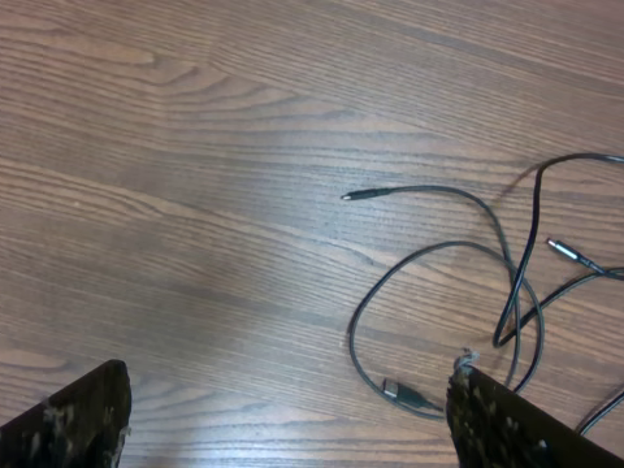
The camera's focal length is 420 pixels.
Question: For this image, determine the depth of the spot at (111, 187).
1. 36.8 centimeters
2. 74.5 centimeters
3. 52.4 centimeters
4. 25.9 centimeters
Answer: 1. 36.8 centimeters

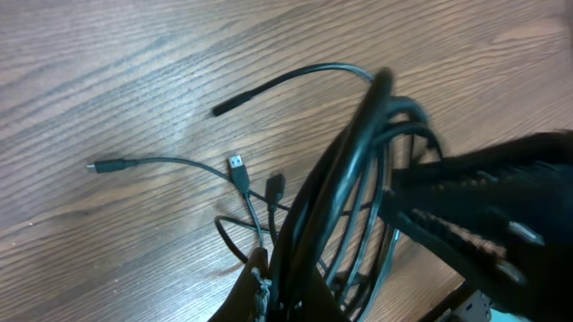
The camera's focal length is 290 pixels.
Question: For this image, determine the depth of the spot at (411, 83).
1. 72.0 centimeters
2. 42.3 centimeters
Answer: 2. 42.3 centimeters

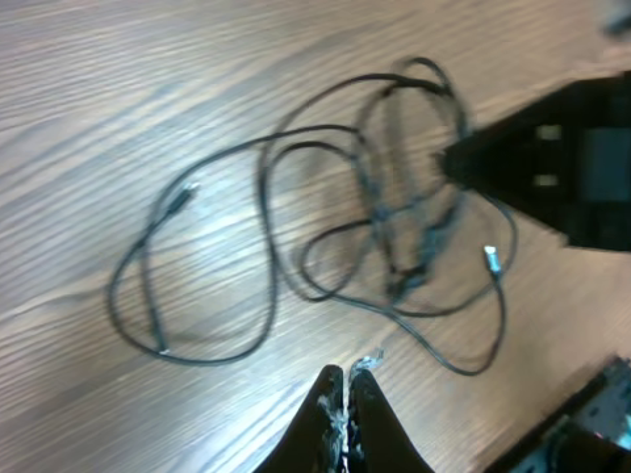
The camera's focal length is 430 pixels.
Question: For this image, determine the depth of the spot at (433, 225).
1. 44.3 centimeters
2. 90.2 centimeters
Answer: 1. 44.3 centimeters

